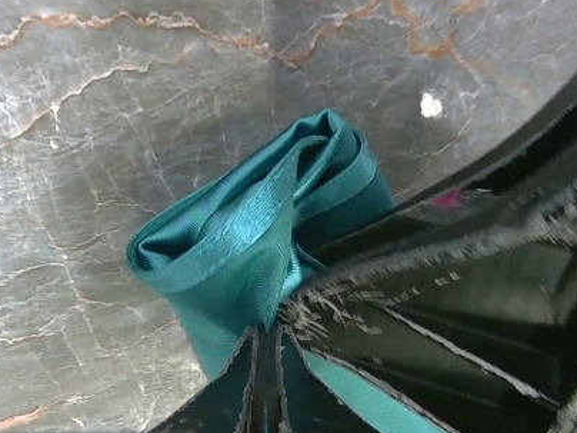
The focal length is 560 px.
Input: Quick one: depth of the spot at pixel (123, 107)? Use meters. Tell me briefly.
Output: Measured from the camera, the spot at pixel (123, 107) is 0.152 meters away.
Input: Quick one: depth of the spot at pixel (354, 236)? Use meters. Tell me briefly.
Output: Measured from the camera, the spot at pixel (354, 236) is 0.154 meters away.
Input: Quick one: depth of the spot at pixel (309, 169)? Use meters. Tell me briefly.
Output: Measured from the camera, the spot at pixel (309, 169) is 0.147 meters away.
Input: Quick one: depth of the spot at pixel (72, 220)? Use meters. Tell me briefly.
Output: Measured from the camera, the spot at pixel (72, 220) is 0.154 meters away.
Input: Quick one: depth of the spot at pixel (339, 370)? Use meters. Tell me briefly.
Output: Measured from the camera, the spot at pixel (339, 370) is 0.156 meters away.
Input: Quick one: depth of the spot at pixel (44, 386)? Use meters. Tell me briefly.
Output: Measured from the camera, the spot at pixel (44, 386) is 0.161 meters away.
